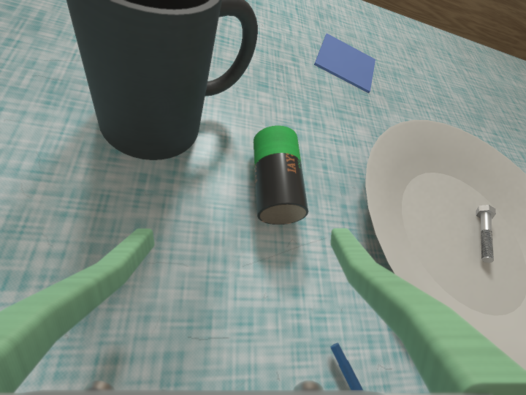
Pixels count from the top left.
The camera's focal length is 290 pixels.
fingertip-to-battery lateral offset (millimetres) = 19 right
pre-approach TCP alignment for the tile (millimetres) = 101 right; 99 up
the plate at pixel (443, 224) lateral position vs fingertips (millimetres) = 163 right
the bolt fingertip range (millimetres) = 232
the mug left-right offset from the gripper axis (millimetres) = 41 left
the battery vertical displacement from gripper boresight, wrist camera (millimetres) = 13 up
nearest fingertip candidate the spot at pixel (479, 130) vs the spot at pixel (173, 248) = spot at pixel (173, 248)
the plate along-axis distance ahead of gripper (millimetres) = 111
